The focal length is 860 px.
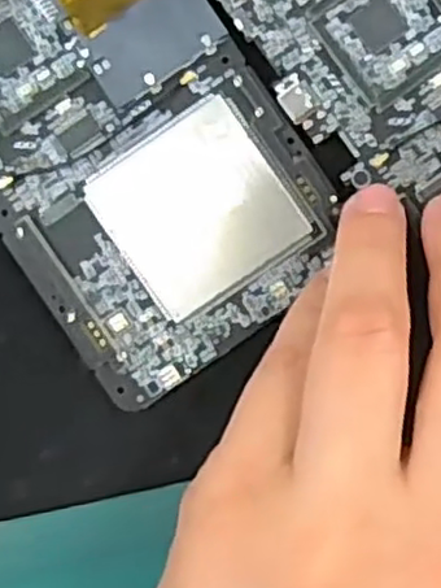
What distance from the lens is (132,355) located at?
209 mm

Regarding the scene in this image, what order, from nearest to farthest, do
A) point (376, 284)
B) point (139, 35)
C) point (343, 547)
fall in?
point (343, 547) < point (376, 284) < point (139, 35)

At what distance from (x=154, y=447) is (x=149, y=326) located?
30mm

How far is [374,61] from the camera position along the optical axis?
0.201 m

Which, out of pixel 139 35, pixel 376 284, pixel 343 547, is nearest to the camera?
pixel 343 547

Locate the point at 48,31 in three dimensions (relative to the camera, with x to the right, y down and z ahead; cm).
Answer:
(-4.1, -6.3, 20.4)

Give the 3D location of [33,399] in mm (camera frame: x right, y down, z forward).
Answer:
(-46, 26, 214)

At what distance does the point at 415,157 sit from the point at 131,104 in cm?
6.9

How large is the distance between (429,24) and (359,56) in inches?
0.71

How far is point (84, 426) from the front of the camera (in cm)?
21.2

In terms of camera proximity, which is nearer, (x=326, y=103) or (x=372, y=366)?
(x=372, y=366)

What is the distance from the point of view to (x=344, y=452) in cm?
15.6

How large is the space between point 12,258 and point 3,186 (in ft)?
0.058

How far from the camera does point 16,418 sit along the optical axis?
0.704 ft

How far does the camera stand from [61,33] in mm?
204

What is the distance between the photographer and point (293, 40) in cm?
20.3

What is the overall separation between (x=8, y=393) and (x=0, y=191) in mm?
50

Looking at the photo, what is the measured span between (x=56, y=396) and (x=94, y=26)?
9.0 cm

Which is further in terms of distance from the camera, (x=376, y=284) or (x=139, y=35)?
(x=139, y=35)

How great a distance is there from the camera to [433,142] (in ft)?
0.661

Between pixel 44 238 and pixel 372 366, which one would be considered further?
pixel 44 238

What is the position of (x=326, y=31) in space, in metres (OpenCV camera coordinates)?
(0.025, -0.063, 0.202)

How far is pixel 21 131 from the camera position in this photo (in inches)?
8.15
